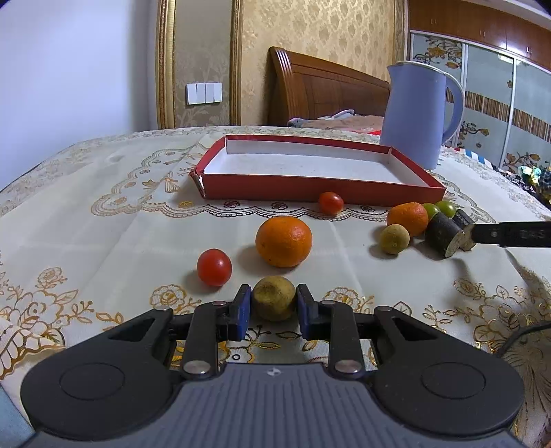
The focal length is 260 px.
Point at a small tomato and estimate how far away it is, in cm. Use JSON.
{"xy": [331, 202], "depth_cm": 26.8}
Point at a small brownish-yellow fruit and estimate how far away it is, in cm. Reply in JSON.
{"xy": [274, 298], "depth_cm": 13.7}
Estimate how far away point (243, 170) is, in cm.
37.9
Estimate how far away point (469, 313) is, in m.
0.149
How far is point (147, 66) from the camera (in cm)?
78.9
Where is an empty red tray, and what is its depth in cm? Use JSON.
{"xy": [310, 164], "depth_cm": 41.0}
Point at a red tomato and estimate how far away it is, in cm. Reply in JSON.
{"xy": [214, 267], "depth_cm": 17.1}
